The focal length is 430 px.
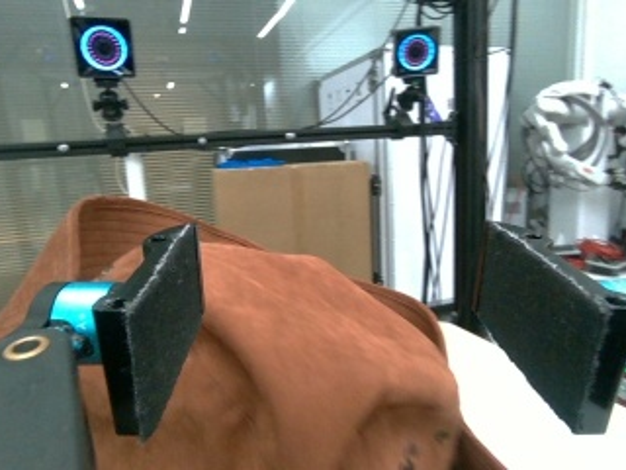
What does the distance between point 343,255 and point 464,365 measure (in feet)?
5.121

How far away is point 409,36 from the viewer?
1222 millimetres

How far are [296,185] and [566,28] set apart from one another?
116.71 inches

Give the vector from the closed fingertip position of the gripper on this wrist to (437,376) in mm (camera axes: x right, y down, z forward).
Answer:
(51, 57, 80)

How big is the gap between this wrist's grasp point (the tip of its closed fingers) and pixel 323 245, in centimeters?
197.9

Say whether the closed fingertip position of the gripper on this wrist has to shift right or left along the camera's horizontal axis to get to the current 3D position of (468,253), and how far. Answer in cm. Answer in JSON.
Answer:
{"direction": "right", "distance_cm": 52.3}

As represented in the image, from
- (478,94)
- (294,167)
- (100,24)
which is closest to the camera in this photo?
(100,24)

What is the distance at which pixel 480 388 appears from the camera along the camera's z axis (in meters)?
0.514

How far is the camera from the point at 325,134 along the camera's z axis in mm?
1293

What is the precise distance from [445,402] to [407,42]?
4.018 feet

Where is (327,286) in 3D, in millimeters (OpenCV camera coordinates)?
(7, 25, 203)

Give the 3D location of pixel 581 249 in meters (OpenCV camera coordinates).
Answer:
(1.778, 0.097, 2.877)

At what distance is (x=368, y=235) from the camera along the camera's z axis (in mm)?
2157

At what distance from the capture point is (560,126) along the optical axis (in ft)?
9.377

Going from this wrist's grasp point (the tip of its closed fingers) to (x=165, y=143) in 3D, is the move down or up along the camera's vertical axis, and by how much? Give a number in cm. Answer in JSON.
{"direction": "up", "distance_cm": 25.1}

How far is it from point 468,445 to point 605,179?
10.394 ft

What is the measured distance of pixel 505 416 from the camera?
1.519 ft

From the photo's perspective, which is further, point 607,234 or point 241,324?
point 607,234

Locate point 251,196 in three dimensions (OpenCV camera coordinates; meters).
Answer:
(-0.294, -0.181, 2.010)

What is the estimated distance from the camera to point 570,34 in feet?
11.570

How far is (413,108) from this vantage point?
1.367m

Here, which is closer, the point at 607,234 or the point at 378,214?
the point at 378,214

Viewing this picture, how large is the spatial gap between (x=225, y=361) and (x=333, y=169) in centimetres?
193.8

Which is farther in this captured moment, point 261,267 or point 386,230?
point 386,230

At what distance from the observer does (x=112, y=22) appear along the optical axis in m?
0.927

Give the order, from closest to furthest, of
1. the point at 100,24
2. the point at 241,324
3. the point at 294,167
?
1. the point at 241,324
2. the point at 100,24
3. the point at 294,167

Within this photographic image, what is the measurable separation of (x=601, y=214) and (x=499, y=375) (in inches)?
118.33
